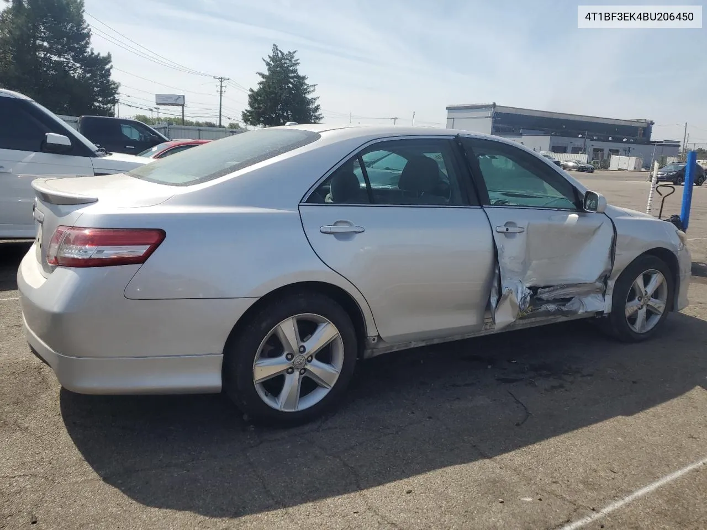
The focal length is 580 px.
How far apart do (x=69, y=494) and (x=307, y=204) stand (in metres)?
1.74

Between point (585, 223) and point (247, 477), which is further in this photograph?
point (585, 223)

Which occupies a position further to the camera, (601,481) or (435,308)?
(435,308)

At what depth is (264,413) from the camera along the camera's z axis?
3016 millimetres

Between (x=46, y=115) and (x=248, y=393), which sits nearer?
(x=248, y=393)

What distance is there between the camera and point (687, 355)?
4.54m

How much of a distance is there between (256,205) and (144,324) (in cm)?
80

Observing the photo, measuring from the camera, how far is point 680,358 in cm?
448

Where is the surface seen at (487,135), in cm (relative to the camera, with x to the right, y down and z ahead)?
(93, -90, 399)

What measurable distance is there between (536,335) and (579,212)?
1.21 metres

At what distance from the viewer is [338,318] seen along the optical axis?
3.13 m

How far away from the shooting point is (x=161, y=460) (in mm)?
2783

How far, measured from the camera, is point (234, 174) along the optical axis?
305cm

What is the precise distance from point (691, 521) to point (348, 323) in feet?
5.96

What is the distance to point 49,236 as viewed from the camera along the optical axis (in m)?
2.88

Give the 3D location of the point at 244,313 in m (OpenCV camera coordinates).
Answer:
(-0.54, 0.24, 2.87)

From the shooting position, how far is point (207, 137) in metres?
38.1

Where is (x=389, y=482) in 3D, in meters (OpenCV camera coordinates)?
(0.17, 1.01, 2.68)

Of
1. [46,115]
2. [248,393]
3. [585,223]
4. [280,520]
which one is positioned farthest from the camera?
[46,115]

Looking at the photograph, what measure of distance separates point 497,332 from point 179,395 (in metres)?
2.11

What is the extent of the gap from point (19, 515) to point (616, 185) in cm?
3460

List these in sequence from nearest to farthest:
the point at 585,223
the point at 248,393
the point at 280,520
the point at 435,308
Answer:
the point at 280,520 → the point at 248,393 → the point at 435,308 → the point at 585,223

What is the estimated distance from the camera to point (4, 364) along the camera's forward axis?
376 centimetres
